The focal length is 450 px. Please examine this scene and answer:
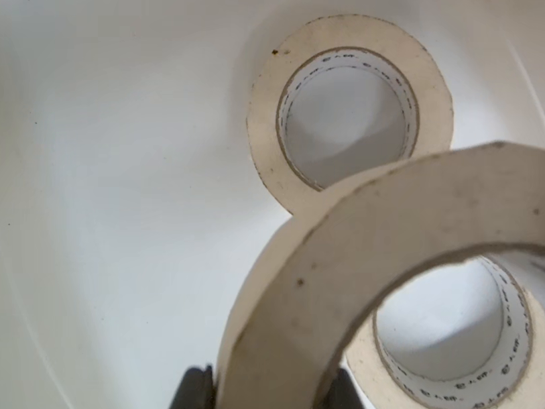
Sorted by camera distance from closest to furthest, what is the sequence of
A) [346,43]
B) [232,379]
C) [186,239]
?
[232,379] → [346,43] → [186,239]

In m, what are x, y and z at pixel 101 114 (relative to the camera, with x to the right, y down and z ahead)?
(-0.120, -0.060, 0.307)

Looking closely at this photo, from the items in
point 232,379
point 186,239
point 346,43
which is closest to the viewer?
point 232,379

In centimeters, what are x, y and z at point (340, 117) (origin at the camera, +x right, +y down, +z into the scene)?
(4.3, -5.3, 28.4)

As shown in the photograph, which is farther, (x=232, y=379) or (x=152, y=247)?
(x=152, y=247)

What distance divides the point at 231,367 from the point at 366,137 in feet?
0.739

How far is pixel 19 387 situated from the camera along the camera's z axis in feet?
0.828

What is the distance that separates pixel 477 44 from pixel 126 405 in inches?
12.14

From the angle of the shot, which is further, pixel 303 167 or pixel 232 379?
pixel 303 167

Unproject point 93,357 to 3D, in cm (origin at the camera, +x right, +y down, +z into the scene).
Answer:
(-11.8, 9.2, 31.0)

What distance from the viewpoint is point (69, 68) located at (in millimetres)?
309

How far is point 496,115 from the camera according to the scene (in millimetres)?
269

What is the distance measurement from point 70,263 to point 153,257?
2.39 inches

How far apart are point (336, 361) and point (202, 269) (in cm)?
23.1

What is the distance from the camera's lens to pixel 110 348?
314 millimetres

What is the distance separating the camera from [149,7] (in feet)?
0.977

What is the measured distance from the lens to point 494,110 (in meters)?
0.269

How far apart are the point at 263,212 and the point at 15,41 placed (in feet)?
0.711

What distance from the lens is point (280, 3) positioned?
28.5 centimetres

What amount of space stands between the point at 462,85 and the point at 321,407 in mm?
242

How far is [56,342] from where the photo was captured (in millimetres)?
287

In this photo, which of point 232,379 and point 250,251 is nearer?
point 232,379

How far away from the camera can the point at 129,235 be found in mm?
308
